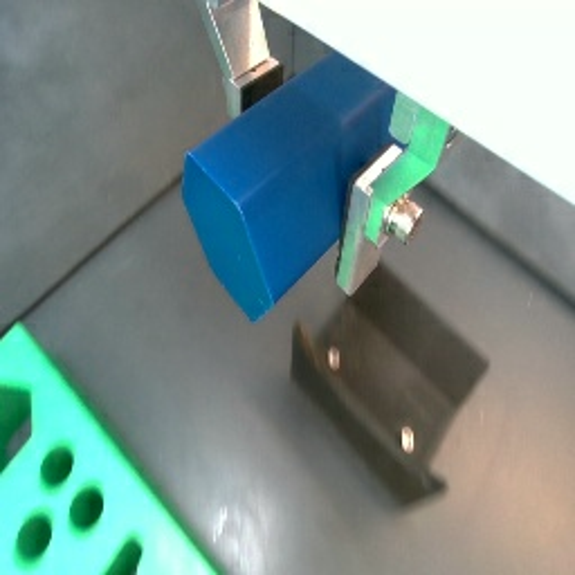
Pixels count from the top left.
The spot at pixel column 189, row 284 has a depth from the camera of 13.6 inches.
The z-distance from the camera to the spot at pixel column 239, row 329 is 12.9 inches.
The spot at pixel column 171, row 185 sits 15.4 inches from the camera.
